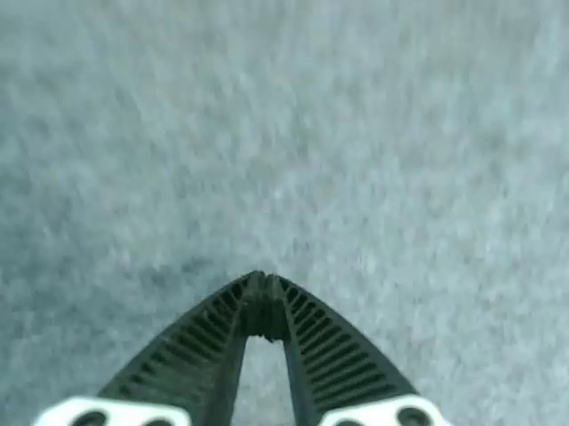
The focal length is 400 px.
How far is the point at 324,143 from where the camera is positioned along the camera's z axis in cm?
14.5

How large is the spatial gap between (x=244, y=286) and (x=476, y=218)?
88mm

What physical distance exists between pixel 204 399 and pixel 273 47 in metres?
0.120

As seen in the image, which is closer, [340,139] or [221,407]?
[221,407]

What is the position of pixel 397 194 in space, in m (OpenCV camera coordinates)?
(0.037, -0.007, 0.145)

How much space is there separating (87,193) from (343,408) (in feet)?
0.350

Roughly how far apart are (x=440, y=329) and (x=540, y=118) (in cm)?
8.9

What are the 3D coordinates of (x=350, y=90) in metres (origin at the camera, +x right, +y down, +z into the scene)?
(0.021, -0.045, 0.148)

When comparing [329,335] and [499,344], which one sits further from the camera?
[499,344]

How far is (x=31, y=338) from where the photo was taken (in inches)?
5.05

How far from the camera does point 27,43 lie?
0.139 m

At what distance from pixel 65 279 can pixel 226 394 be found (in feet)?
0.243

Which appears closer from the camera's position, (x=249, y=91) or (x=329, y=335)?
(x=329, y=335)

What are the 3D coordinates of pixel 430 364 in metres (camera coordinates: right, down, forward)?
(0.047, 0.052, 0.138)

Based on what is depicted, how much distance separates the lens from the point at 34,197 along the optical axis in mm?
133

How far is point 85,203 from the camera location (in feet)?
0.440

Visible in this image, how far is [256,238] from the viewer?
13.8cm

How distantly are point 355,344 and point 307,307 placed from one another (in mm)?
19

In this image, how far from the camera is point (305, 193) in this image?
0.142 metres

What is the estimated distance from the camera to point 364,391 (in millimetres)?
83

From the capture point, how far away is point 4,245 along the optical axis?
0.130 meters
